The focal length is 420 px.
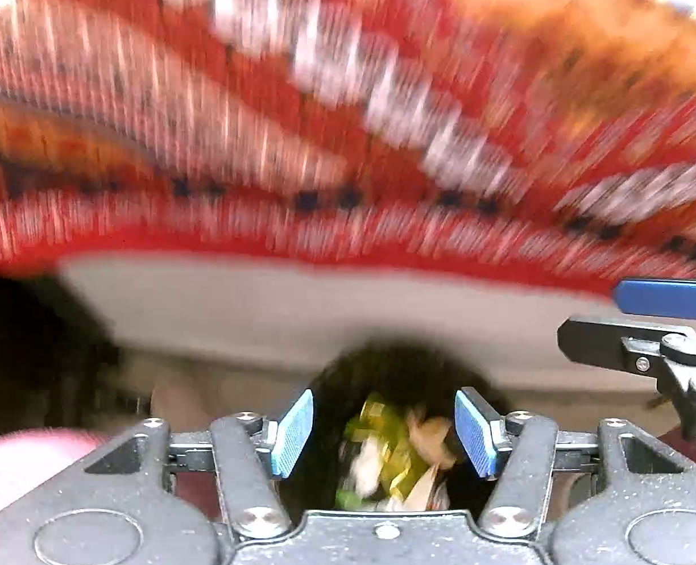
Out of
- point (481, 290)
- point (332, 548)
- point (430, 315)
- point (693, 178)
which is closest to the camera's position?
point (332, 548)

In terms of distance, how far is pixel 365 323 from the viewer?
0.517 m

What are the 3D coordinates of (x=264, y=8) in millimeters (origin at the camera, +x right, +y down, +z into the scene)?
(-41, -125, 163)

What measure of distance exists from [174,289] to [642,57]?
51.5 cm

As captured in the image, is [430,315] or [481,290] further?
[430,315]

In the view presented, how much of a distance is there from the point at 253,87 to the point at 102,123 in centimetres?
10.9

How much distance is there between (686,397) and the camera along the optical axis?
0.097 meters

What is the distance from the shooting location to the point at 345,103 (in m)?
0.209

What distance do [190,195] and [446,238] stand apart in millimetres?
184

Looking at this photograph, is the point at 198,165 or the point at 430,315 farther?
the point at 430,315

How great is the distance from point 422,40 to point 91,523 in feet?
0.678

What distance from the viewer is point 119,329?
2.067ft

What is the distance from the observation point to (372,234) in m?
0.300

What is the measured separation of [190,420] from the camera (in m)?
0.544

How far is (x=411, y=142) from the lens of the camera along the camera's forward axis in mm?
228

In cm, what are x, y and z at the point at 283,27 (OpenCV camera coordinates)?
(-3.2, -11.9, 17.1)

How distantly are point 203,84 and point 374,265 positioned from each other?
0.187 metres

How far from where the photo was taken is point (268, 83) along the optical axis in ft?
0.653

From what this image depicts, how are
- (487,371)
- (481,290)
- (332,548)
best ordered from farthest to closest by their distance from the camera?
1. (487,371)
2. (481,290)
3. (332,548)

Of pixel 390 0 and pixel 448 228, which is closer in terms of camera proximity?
pixel 390 0

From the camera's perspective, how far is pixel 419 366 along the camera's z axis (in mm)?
514

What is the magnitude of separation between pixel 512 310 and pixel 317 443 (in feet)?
0.913

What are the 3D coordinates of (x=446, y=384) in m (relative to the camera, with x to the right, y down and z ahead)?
(0.124, 0.130, 0.521)
